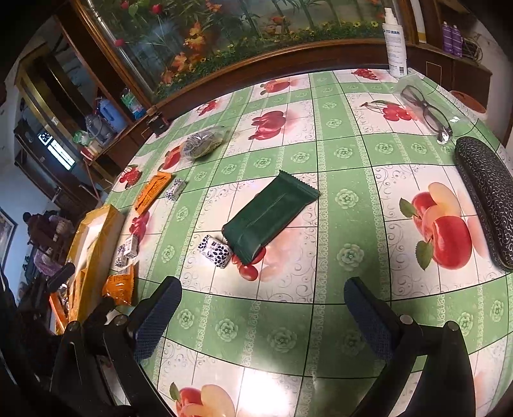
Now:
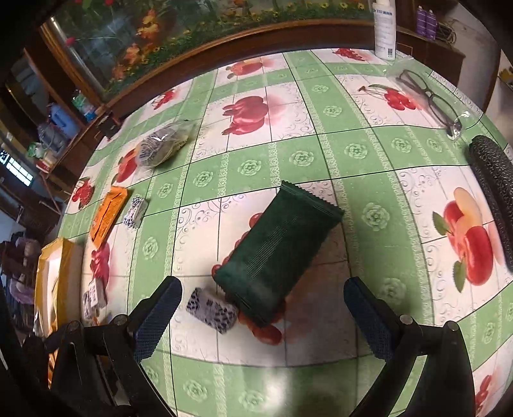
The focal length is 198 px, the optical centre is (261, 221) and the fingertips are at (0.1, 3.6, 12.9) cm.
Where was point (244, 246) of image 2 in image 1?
[245, 210]
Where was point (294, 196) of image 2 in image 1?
[286, 181]
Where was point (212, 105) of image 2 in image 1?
[244, 116]
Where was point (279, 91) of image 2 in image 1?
[297, 107]
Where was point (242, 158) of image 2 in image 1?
[258, 156]
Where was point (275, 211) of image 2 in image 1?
[270, 190]
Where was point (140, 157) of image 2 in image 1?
[184, 150]
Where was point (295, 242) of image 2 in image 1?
[279, 210]
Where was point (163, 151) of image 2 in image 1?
[203, 147]
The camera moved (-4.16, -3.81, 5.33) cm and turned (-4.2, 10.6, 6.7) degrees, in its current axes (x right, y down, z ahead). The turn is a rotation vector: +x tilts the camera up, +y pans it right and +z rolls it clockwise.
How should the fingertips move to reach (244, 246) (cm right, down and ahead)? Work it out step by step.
Same point in image 1: (245, 210)
Lens distortion: small
Without the rotation = (245, 210) rotated by (4.2, -10.6, -6.7) degrees = (205, 199)
Shift in y = 199 - 246 = -47 px
Pixels from centre = 199 - 221 = -22 px
Depth = (focal length × move down - pixels from centre × move ahead) / shift = (198 × (-3.81) - (-22) × 5.33) / (-47) = (-754.38 - (-117.26)) / (-47) = -637.12 / (-47) = 13.6 cm
Right of the camera = (x - centre x) × depth / focal length = (244 - 261) × 13.6 / 198 = -1.2 cm
Down from the camera = (y - centre y) × depth / focal length = (246 - 221) × 13.6 / 198 = 1.7 cm
Offset = (right, down, depth) - fingertips = (-1.2, 1.7, 13.6) - (0.1, 3.6, 12.9) = (-1.3, -1.9, 0.7) cm
Between the fingers? maybe
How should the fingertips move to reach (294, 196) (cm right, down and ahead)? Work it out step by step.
Same point in image 1: (286, 181)
Lens distortion: small
Without the rotation = (286, 181) rotated by (4.2, -10.6, -6.7) degrees = (244, 165)
Shift in x = 244 - 294 = -50 px
Pixels from centre = 244 - 261 = -17 px
Depth = (focal length × move right - pixels from centre × move ahead) / shift = (198 × (-4.16) - (-17) × 5.33) / (-50) = (-823.68 - (-90.61)) / (-50) = -733.07 / (-50) = 14.7 cm
Right of the camera = (x - centre x) × depth / focal length = (294 - 261) × 14.7 / 198 = 2.4 cm
Down from the camera = (y - centre y) × depth / focal length = (196 - 221) × 14.7 / 198 = -1.9 cm
Offset = (right, down, depth) - fingertips = (2.4, -1.9, 14.7) - (0.1, 3.6, 12.9) = (2.3, -5.5, 1.8) cm
Between the fingers? no
